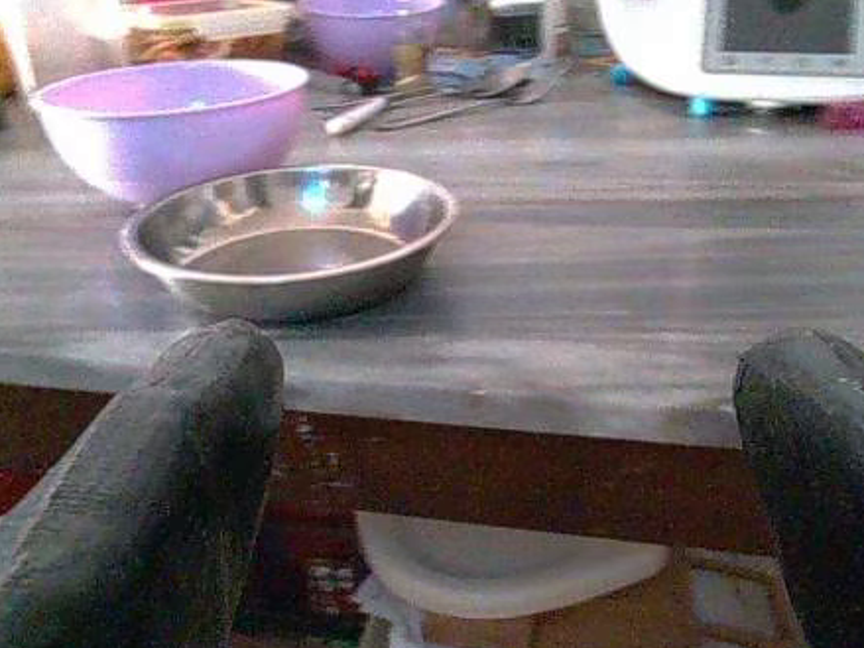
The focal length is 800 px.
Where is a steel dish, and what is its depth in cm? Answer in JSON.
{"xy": [290, 235], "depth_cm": 37.7}
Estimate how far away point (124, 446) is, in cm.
6.7
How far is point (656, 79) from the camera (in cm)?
60.1
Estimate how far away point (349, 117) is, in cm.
59.3
